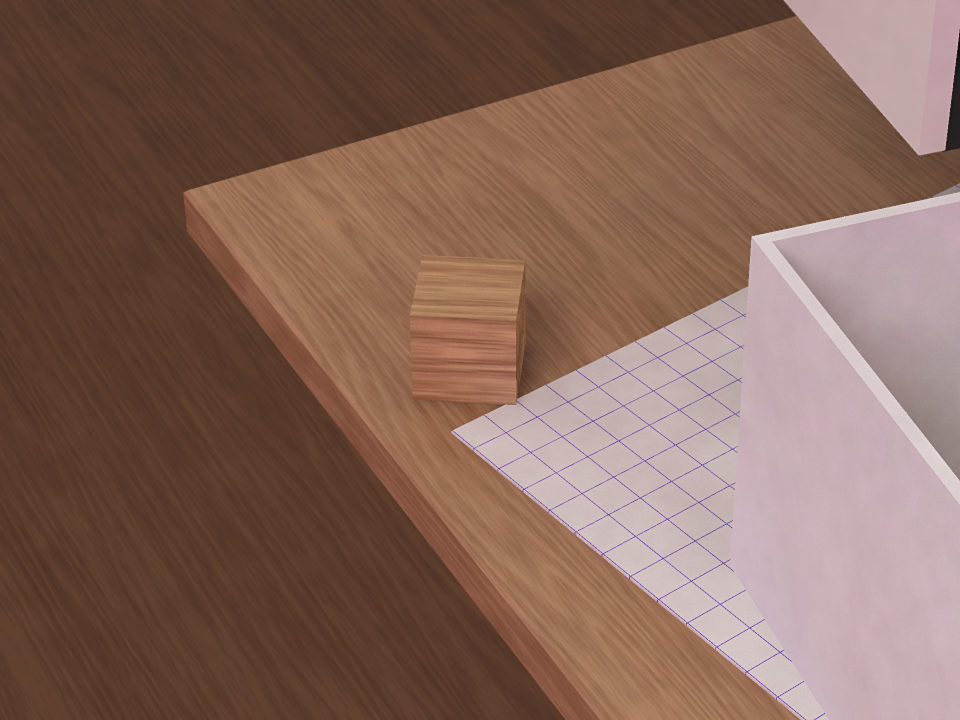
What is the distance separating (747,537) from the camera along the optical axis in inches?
40.06

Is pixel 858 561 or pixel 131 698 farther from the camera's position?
pixel 131 698

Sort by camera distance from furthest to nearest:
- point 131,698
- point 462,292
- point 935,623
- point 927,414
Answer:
point 131,698 → point 462,292 → point 927,414 → point 935,623

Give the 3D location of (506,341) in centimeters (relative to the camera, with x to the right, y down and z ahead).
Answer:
(1.2, -0.8, 111.3)

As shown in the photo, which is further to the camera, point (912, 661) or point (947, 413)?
point (947, 413)

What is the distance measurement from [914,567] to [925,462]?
4.7 centimetres

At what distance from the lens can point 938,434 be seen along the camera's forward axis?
1033 millimetres

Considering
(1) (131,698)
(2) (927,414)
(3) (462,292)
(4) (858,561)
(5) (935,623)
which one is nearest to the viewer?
(5) (935,623)

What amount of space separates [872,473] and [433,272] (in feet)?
1.036

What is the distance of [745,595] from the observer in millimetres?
1030

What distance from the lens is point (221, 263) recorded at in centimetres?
126.4

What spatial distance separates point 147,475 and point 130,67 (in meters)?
0.711

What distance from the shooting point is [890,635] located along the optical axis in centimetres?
89.5

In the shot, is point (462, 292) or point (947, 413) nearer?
point (947, 413)

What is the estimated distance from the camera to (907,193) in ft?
4.183

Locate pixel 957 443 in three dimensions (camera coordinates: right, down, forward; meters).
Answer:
(0.203, 0.036, 1.040)

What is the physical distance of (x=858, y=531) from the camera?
0.903 m

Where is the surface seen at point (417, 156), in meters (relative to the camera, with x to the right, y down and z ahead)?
(-0.033, -0.109, 1.310)

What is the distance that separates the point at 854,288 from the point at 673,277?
0.255m

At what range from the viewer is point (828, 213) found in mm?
1261

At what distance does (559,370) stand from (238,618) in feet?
2.936

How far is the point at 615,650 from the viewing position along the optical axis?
1.007m

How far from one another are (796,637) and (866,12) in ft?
0.856
